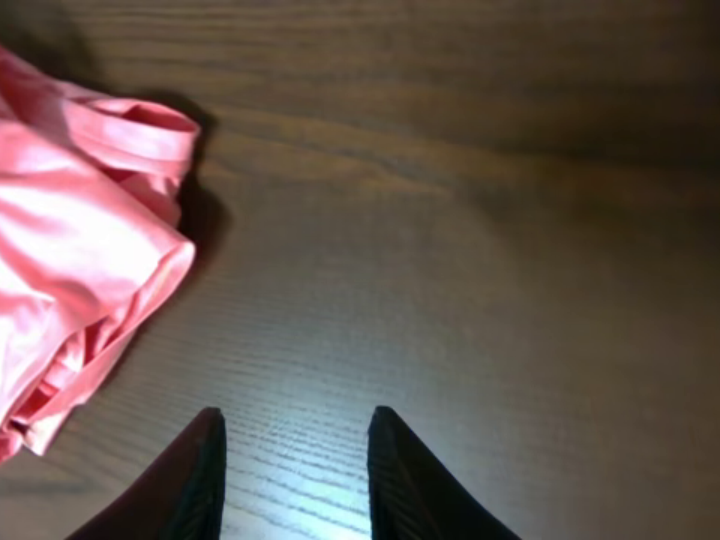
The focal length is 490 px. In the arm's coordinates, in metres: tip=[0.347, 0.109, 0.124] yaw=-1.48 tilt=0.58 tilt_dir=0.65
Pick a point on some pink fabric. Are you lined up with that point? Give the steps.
Pink fabric: pixel (3, 297)
Spot straight below the gripper: (394, 360)
Error right in the picture: about -0.191 m
Error up in the picture: about 0.026 m
Picture right, in the arm's axes = (cos(yaw), sin(yaw)) = (cos(-1.48), sin(-1.48)) = (0.091, -0.996)
Picture up, in the arm's axes = (-sin(yaw), cos(yaw)) = (0.996, 0.091)
Move = error right * picture right + error up * picture up = -0.191 * (0.091, -0.996) + 0.026 * (0.996, 0.091) = (0.009, 0.193) m
Goal = tip + move = (0.347, 0.109) + (0.009, 0.193) = (0.356, 0.302) m
Length of the move = sqrt(0.009^2 + 0.193^2) = 0.193 m
Lined up (within 0.02 m)? 0.193 >= 0.02, so no
